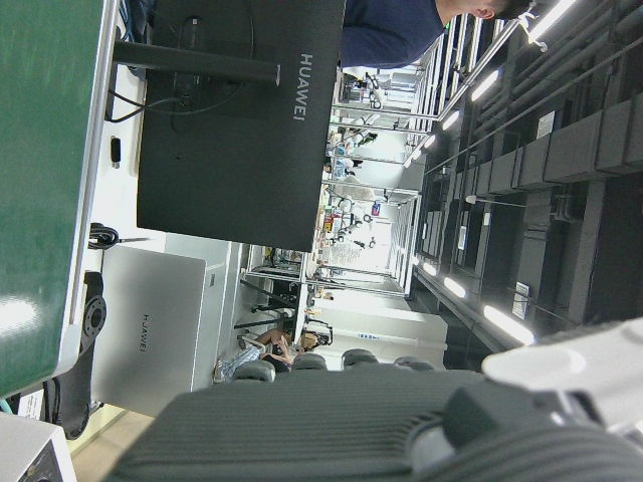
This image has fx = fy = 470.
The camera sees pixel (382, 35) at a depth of 1061 mm.
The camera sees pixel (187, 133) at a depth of 741 mm.
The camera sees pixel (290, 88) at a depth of 716 mm.
